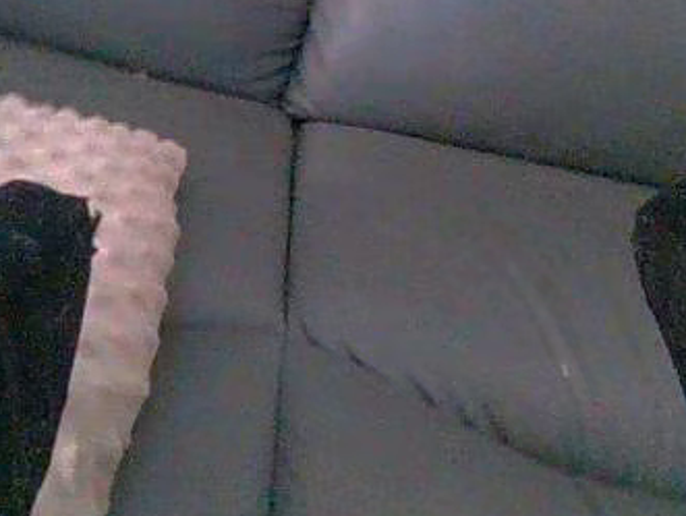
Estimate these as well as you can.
Along the viewing direction, how far away is point <438, 371>?
~41.2 centimeters

the depth at point <241, 224>?
~46.4 centimeters

Quick check: how far is point <241, 224> from point <599, 112>?
~34.8 centimeters

For this image, determine the depth of point <179, 421>.
~33.5 centimeters

